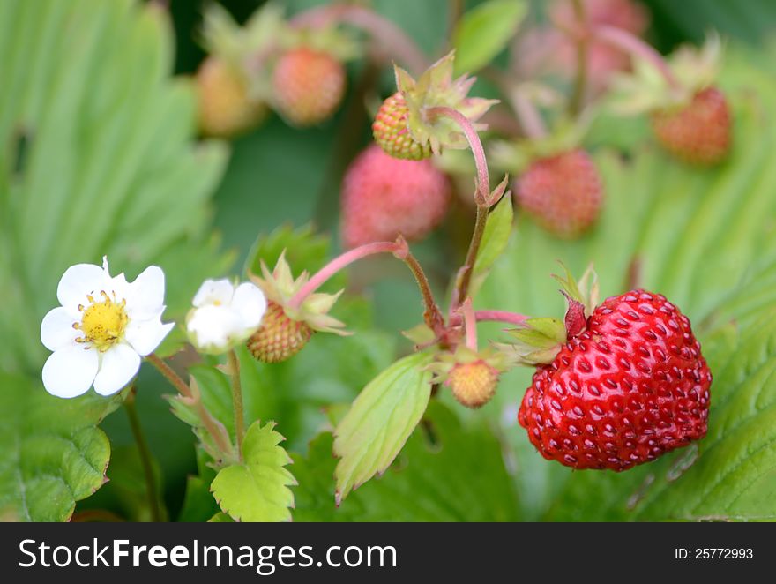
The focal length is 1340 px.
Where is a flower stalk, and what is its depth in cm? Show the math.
Location: (144, 456)
Opposite edges: (130, 389), (160, 521)
Apparent size = √((160 − 130)² + (521 − 389)²) = 135 px
Real size ≈ 1.5 cm
Depth = focal length × real size / apparent size = 1340 × 1.5 / 135 = 14.9 cm
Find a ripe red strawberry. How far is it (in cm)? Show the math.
Location: (620, 387)
Opposite edges: (537, 449), (692, 334)
Apparent size = √((692 − 537)² + (449 − 334)²) = 193 px
Real size ≈ 1.9 cm
Depth = focal length × real size / apparent size = 1340 × 1.9 / 193 = 13.2 cm
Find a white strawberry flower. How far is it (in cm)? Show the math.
Location: (100, 328)
Opposite edges: (51, 393), (150, 266)
Apparent size = √((150 − 51)² + (393 − 266)²) = 161 px
Real size ≈ 1.5 cm
Depth = focal length × real size / apparent size = 1340 × 1.5 / 161 = 12.5 cm
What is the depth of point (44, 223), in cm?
18.0
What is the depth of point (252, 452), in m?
0.127
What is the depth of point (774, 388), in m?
0.133
